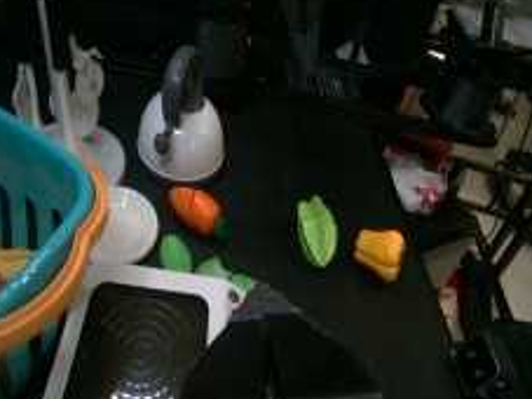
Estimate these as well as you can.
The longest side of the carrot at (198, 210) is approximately 3.0 inches.
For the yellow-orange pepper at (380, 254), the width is 2.1 inches.
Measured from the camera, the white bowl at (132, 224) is 16.6 inches away.
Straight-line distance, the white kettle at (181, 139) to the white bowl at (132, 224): 4.0 inches.
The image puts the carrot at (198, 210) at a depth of 16.8 inches.
